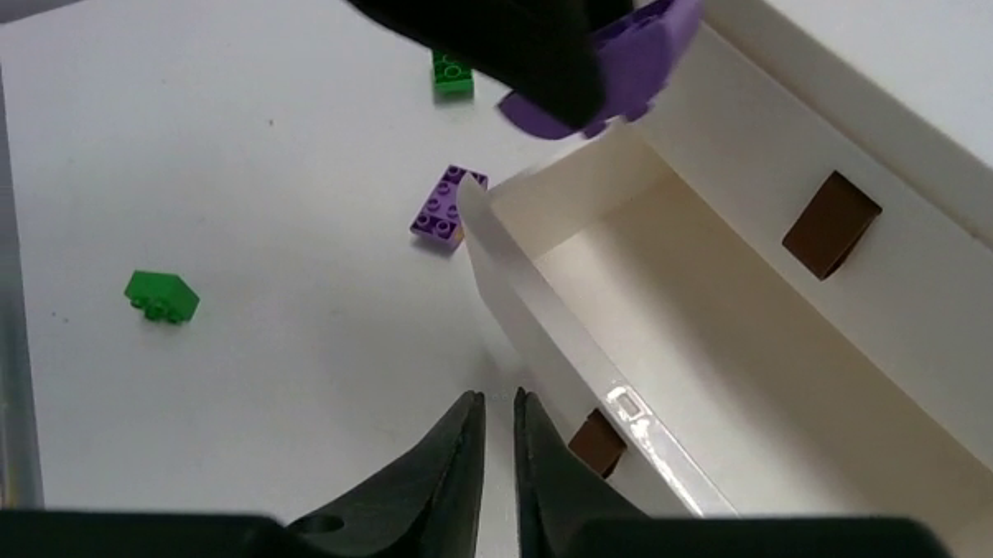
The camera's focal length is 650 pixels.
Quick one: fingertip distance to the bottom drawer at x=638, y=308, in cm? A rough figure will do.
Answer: roughly 21 cm
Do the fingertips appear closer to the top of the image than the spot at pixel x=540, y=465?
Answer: Yes.
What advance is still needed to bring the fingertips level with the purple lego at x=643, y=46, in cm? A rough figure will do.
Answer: Roughly 10 cm.
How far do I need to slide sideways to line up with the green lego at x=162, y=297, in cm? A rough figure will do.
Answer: That's 24 cm to the left.
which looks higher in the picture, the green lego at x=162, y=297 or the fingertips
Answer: In the picture, the green lego at x=162, y=297 appears higher than the fingertips.
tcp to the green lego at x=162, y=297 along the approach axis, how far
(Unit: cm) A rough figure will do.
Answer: 20 cm ahead.
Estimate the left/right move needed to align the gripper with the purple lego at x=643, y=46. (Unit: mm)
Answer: Estimate: 38 mm to the right.
